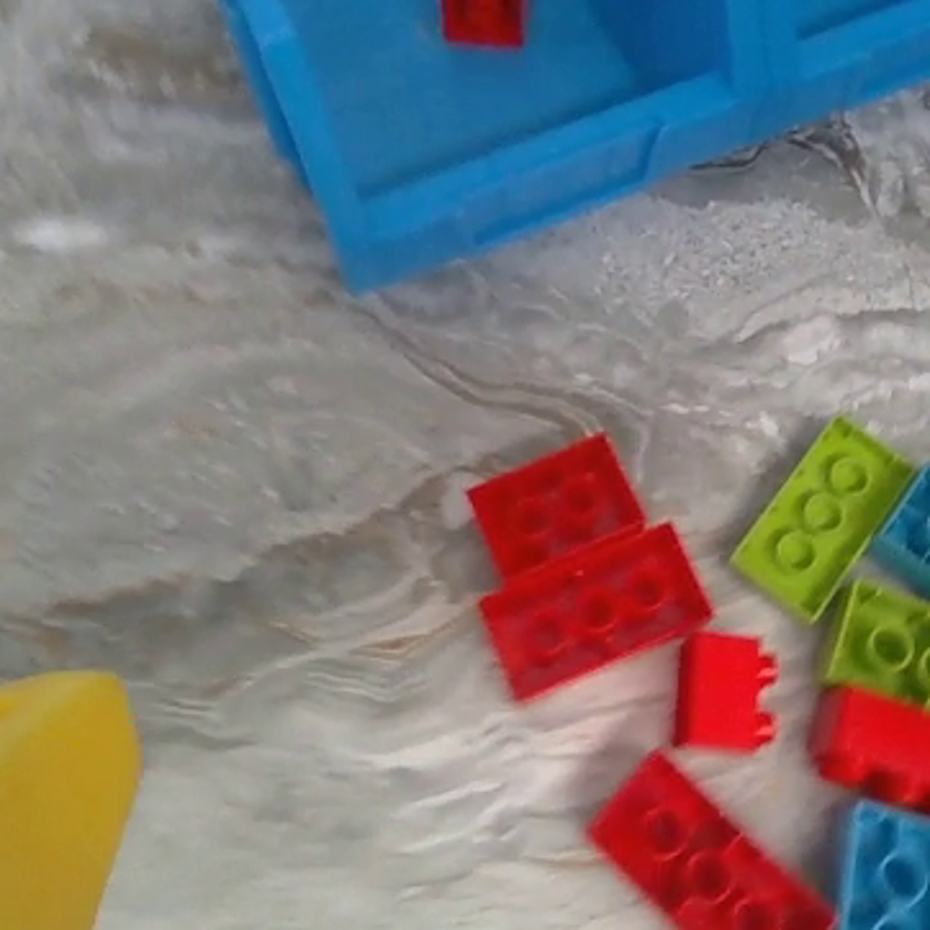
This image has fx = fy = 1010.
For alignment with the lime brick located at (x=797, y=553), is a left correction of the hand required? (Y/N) N.
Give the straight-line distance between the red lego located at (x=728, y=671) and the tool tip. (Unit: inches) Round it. 8 inches.
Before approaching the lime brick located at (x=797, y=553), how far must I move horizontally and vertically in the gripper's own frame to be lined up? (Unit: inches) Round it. Right 3 inches, down 5 inches.
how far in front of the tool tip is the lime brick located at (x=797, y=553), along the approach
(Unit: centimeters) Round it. 19 centimeters.
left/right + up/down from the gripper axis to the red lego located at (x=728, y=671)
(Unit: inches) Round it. Right 2 inches, down 5 inches.
